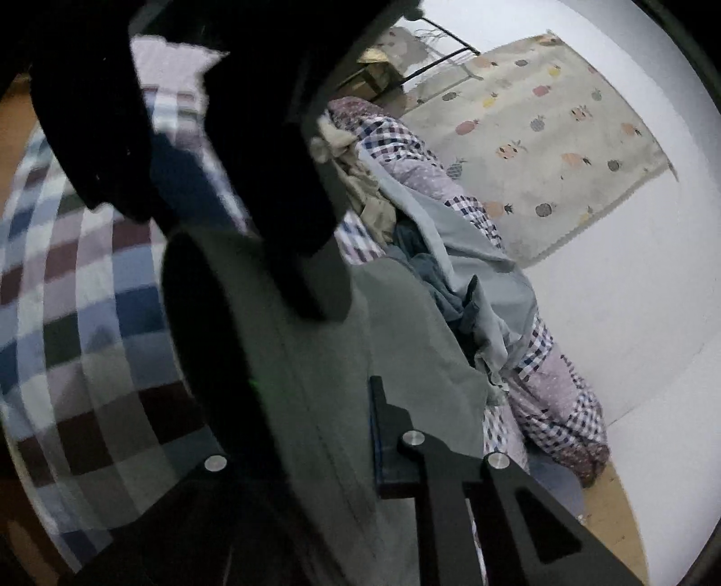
Input: I'd like to know the distance between the spot at pixel column 413, row 80 and the spot at pixel column 516, row 103. Answer in m. Return JSON.
Output: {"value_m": 0.617}
Input: I'd like to know the distance between the spot at pixel column 520, row 236 and the spot at pixel column 566, row 202. Answer in m. Return JSON.
Output: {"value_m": 0.339}
Input: I'd like to know the distance between the spot at pixel column 506, row 125 and the spot at pixel column 450, row 427. Answer in m. Return JSON.
Output: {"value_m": 1.588}
Input: How far does the camera sit from the spot at pixel column 413, row 80 in m? Return JSON.
Output: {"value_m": 1.190}
Input: Tell which is farther away: the spot at pixel column 506, row 125 or the spot at pixel column 450, row 427. Return JSON.
Output: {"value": "spot at pixel column 506, row 125"}
